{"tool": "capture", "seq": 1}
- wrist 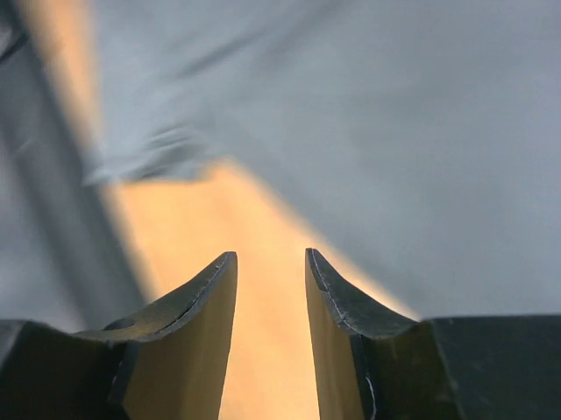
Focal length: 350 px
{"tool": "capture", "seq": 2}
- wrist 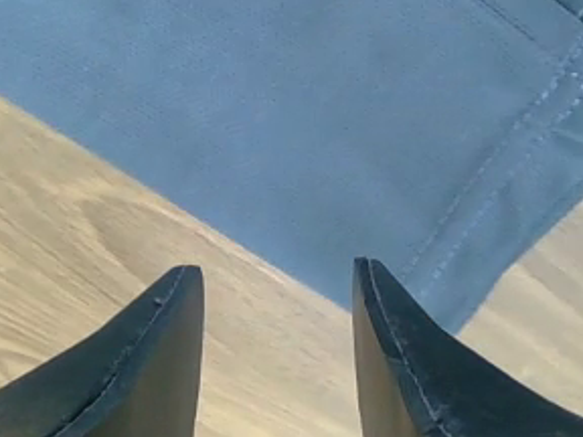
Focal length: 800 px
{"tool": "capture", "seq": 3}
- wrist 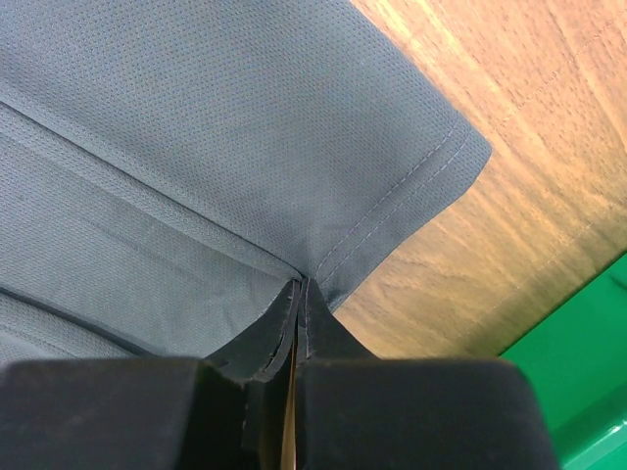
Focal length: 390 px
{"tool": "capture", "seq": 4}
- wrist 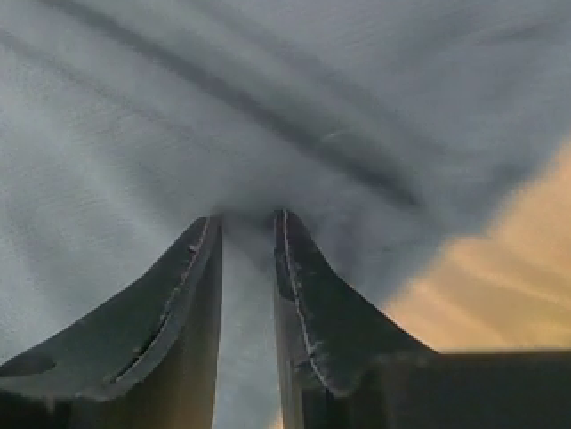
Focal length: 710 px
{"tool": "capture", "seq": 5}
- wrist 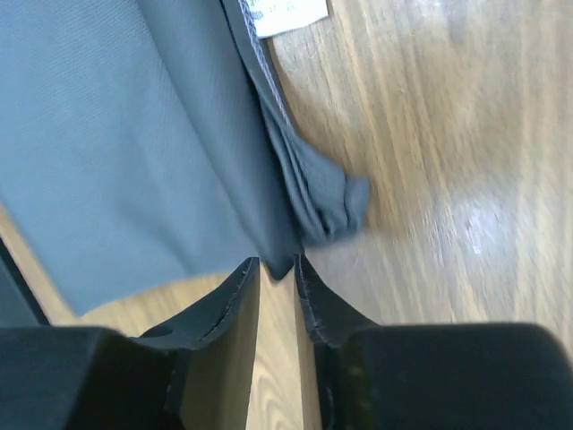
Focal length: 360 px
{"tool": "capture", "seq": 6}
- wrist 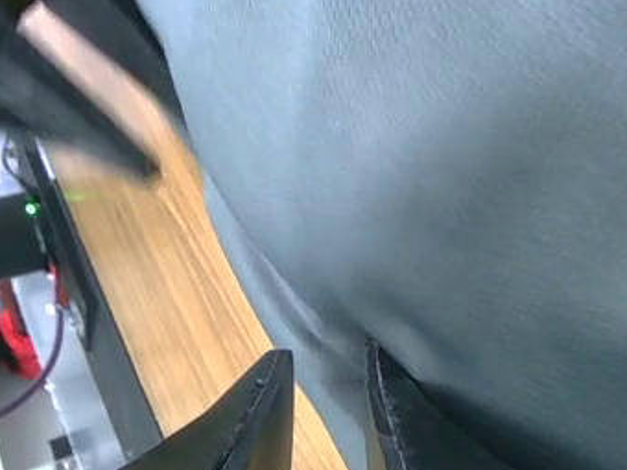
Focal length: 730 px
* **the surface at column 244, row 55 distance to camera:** 14.5 cm
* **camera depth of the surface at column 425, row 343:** 12.5 cm
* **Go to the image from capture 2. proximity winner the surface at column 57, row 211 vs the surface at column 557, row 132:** the surface at column 557, row 132
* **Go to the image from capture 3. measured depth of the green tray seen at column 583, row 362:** 15.8 cm
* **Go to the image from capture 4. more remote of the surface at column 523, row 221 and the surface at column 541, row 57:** the surface at column 523, row 221
